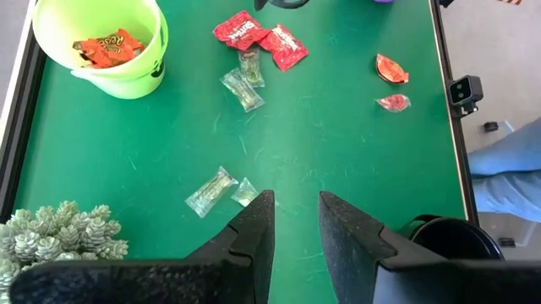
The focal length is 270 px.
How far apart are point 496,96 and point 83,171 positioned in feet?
6.641

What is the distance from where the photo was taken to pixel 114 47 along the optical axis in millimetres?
408

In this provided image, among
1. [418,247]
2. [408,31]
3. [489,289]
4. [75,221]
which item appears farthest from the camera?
[408,31]

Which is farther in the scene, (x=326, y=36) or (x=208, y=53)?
(x=326, y=36)

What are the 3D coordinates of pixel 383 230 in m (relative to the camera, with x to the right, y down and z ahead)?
(0.029, 0.020, 0.072)

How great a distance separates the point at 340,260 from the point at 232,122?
1.296 ft

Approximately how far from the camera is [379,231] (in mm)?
71

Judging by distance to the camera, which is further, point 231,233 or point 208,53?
point 208,53

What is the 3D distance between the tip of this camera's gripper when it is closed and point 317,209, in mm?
349

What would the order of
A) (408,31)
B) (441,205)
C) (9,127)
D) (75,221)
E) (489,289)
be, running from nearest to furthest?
(489,289), (75,221), (9,127), (441,205), (408,31)

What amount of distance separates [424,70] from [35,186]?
2.292 feet

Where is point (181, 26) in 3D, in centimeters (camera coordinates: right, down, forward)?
(-16.3, -22.8, 48.4)

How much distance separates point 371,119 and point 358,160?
0.083m

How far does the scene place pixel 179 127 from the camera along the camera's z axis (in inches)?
17.38

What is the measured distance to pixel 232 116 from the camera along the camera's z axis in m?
0.460

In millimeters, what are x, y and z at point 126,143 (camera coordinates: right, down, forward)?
(-227, -17, 422)

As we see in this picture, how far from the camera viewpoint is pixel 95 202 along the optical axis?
1.300 feet

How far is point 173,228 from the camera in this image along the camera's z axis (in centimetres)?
40.5

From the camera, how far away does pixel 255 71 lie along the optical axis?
483mm

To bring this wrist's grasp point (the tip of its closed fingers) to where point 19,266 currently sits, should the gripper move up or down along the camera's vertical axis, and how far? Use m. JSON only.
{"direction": "down", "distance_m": 0.084}

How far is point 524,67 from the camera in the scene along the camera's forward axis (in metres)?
1.684

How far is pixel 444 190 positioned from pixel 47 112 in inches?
26.43

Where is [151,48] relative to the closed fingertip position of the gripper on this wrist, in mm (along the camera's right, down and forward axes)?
(-165, -155, 238)

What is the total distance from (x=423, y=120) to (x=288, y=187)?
0.295 metres

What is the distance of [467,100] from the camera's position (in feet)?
1.638

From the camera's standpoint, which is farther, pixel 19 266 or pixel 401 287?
pixel 19 266

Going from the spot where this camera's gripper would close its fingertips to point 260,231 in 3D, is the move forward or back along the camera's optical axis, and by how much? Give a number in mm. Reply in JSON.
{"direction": "back", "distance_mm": 39}
